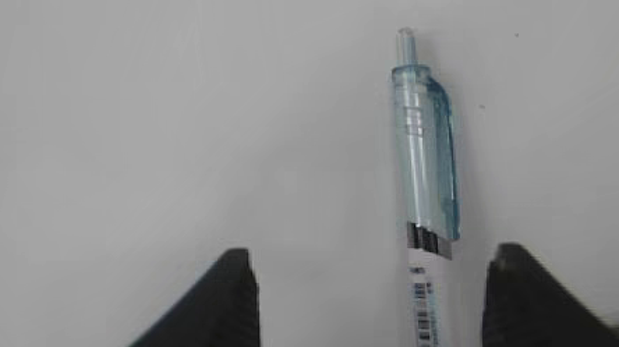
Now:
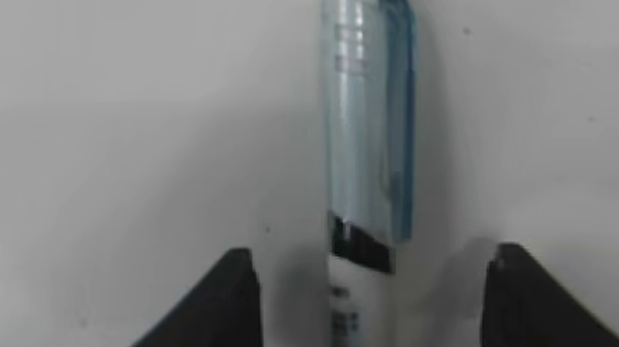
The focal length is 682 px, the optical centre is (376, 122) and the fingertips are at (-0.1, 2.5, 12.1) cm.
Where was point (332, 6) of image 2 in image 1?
[400, 96]
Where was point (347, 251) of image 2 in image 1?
[421, 244]
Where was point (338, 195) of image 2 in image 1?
[411, 210]
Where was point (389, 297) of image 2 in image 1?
[450, 273]
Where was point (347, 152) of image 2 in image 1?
[415, 183]
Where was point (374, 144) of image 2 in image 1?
[431, 177]
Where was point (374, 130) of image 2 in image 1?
[431, 168]
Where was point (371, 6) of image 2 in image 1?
[423, 95]
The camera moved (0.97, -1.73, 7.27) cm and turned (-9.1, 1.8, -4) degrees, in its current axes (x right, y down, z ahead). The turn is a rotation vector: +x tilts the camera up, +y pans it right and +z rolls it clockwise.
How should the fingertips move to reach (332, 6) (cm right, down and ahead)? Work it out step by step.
Match in image 1: (400, 96)
Lens distortion: small
Without the rotation = (400, 96) rotated by (9.1, -1.8, 4) degrees = (384, -13)
Disparity in x = 384 − 332 = 52 px
Pixels from centre = 384 − 376 = 8 px
Depth = (focal length × move right − pixels from centre × move ahead) ÷ disparity = (682 × 0.97 − 8 × 7.27) ÷ 52 = (661.54 − 58.16) ÷ 52 = 603.38 ÷ 52 = 11.6 cm
Right of the camera = (x − centre x) × depth ÷ focal length = (332 − 376) × 11.6 ÷ 682 = -0.7 cm
Down from the camera = (y − centre y) × depth ÷ focal length = (6 − 122) × 11.6 ÷ 682 = -2.0 cm
Offset = (right, down, depth) − fingertips = (-0.7, -2.0, 11.6) − (-0.1, 2.5, 12.1) = (-0.6, -4.5, -0.5) cm
Between the fingers? no
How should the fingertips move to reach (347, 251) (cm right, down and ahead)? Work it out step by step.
Match in image 1: (421, 244)
Lens distortion: small
Without the rotation = (421, 244) rotated by (9.1, -1.8, 4) degrees = (394, 136)
Disparity in y = 136 − 251 = -115 px
Pixels from centre = 136 − 122 = 14 px
Depth = (focal length × move down − pixels from centre × move ahead) ÷ disparity = (682 × (-1.73) − 14 × 7.27) ÷ (-115) = (-1179.86 − 101.78) ÷ (-115) = -1281.64 ÷ (-115) = 11.1 cm
Right of the camera = (x − centre x) × depth ÷ focal length = (347 − 376) × 11.1 ÷ 682 = -0.5 cm
Down from the camera = (y − centre y) × depth ÷ focal length = (251 − 122) × 11.1 ÷ 682 = 2.1 cm
Offset = (right, down, depth) − fingertips = (-0.5, 2.1, 11.1) − (-0.1, 2.5, 12.1) = (-0.4, -0.4, -1.0) cm
Between the fingers? yes
